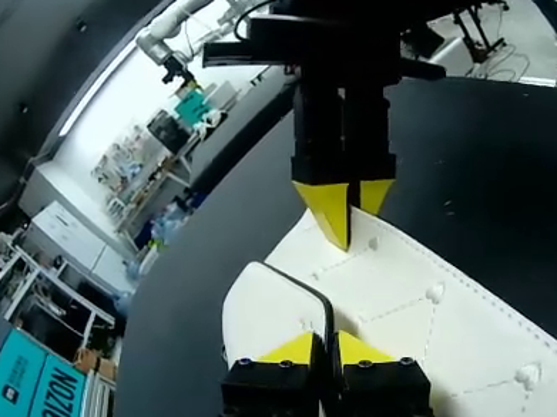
Seen from the camera, of the spot at (483, 180) and the spot at (524, 16) the further one is the spot at (524, 16).
In camera coordinates, the spot at (452, 161) has a depth of 0.7 ft.
The distance from the spot at (524, 16) to the spot at (457, 57) is 4.6 ft.
The nearer to the camera, of the spot at (180, 130) and the spot at (363, 194), is the spot at (363, 194).
